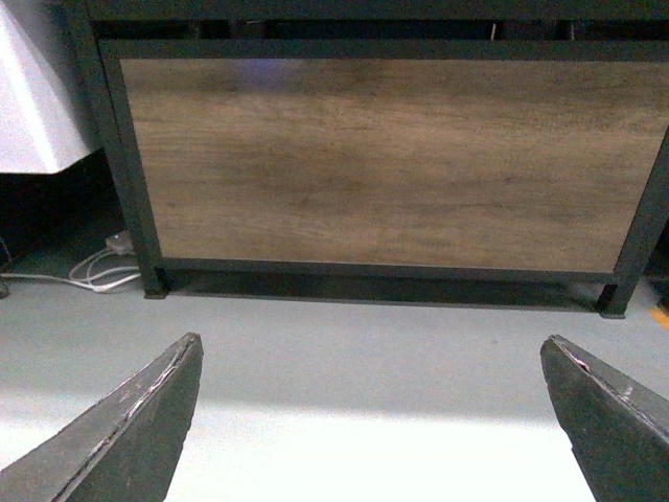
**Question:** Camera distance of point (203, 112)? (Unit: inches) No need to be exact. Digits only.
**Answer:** 28

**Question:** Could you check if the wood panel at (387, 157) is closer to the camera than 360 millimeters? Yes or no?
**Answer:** no

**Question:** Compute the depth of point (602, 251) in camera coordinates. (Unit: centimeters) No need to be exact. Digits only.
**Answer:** 80

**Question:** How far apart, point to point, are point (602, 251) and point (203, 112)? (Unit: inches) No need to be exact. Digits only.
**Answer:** 31

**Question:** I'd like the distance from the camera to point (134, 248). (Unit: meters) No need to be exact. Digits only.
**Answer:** 0.87

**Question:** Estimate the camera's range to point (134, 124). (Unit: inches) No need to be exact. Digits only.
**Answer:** 29

